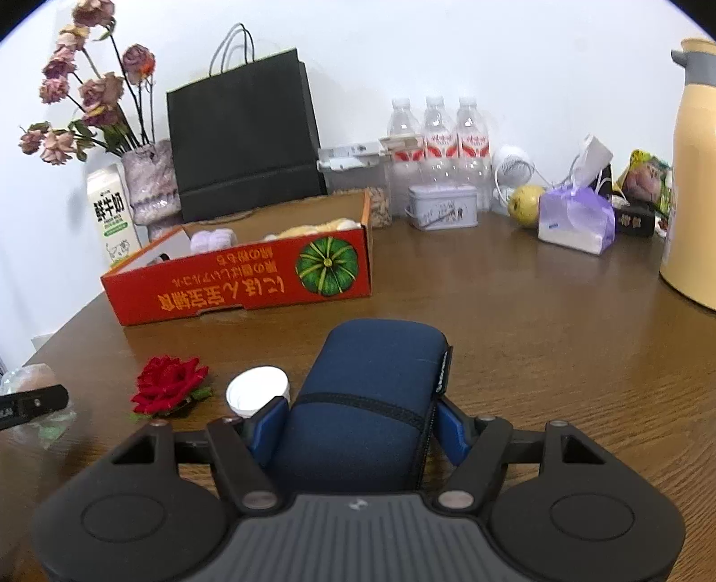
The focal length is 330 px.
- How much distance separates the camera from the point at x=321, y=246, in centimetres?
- about 30.3cm
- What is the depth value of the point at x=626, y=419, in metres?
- about 0.143m
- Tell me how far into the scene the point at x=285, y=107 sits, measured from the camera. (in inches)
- about 18.1in
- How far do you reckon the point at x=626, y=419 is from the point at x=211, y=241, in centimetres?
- about 44.9cm
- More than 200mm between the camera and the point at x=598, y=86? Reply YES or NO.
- YES
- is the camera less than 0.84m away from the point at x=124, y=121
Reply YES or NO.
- YES
